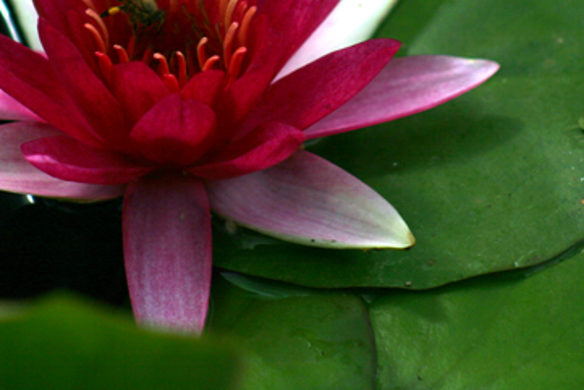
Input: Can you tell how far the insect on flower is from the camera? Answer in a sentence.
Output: The insect on flower appears at a camera distance of 14.6 cm.
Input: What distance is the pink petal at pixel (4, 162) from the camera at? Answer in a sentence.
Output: The photo places the pink petal at pixel (4, 162) at a depth of 14.9 cm.
